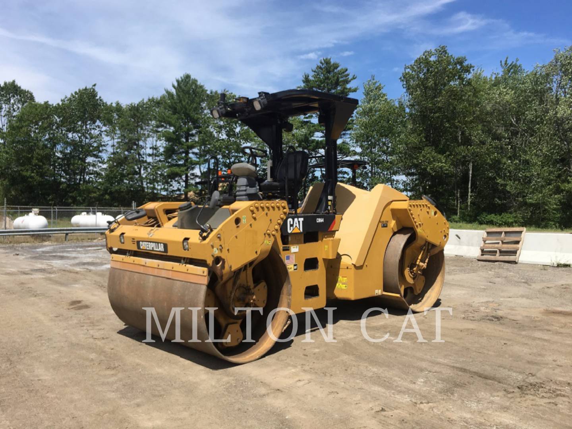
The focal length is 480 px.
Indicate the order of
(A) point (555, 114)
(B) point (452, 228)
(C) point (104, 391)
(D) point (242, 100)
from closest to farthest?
(C) point (104, 391)
(D) point (242, 100)
(B) point (452, 228)
(A) point (555, 114)

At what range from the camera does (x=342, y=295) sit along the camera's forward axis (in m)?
5.98

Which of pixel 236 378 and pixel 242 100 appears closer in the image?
pixel 236 378

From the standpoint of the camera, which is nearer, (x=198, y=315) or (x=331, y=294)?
(x=198, y=315)

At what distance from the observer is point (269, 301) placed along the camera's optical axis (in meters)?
5.16

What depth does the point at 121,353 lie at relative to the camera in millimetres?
4918

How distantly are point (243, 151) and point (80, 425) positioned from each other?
3877mm

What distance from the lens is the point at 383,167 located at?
28.9m

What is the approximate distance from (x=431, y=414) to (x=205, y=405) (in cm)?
168

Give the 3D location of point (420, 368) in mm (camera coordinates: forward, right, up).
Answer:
(4461, 1260, -1438)

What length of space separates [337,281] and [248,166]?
191 centimetres

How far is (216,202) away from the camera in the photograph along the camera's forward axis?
15.9ft

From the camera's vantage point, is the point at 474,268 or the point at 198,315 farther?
the point at 474,268

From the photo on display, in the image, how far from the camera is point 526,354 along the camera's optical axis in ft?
16.1

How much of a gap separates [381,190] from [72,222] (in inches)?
908

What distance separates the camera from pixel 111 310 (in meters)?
6.84

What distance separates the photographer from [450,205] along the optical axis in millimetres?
30359

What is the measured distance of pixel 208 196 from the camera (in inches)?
219

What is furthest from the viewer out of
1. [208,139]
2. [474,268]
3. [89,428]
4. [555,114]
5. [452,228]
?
[208,139]

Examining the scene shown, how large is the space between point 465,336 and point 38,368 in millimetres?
4554

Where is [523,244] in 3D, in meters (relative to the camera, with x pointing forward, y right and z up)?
(11.97, 5.95, -0.74)

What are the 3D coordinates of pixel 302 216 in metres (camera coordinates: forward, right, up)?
(5.34, 0.18, -0.02)

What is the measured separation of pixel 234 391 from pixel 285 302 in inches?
50.8
